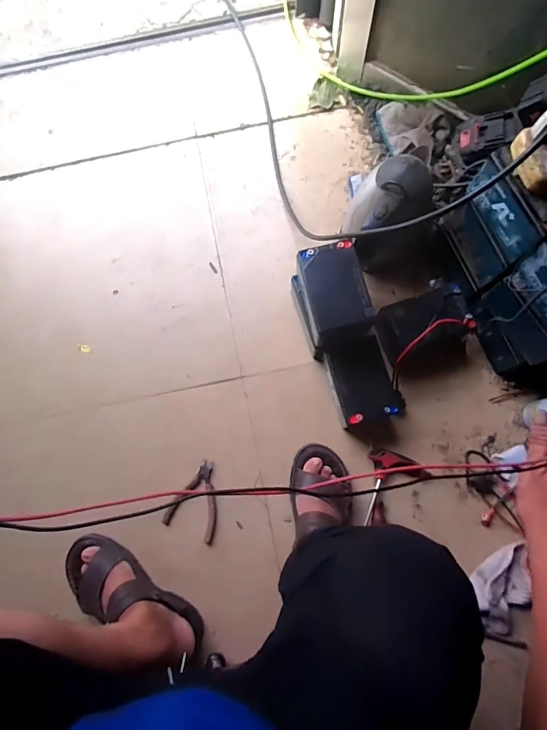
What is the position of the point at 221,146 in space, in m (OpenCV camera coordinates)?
(-0.123, -0.519, 1.004)

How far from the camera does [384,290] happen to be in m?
0.896

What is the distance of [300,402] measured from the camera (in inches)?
33.97

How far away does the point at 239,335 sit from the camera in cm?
89.8

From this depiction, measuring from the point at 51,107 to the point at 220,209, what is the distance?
0.536m

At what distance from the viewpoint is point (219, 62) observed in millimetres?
1052

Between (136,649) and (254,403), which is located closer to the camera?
(136,649)

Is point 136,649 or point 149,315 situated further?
point 149,315

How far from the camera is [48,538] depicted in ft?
2.687

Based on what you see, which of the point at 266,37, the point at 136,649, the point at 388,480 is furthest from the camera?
the point at 266,37

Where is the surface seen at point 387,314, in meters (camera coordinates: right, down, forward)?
(0.214, -0.094, 0.792)

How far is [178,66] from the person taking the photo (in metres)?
1.059

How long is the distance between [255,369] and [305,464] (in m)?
0.222

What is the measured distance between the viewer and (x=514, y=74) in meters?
0.771

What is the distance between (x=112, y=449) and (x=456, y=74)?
1030mm

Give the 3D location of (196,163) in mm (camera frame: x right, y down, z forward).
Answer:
(-180, -471, 991)

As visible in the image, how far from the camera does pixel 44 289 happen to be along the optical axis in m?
0.950

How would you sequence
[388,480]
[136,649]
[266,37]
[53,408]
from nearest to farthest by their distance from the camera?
[136,649], [388,480], [53,408], [266,37]

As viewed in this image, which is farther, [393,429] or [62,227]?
[62,227]

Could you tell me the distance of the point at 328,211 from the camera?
94.3 cm

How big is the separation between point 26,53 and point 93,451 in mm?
1058

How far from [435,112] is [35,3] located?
114.9 cm

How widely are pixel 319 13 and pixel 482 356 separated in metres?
0.908
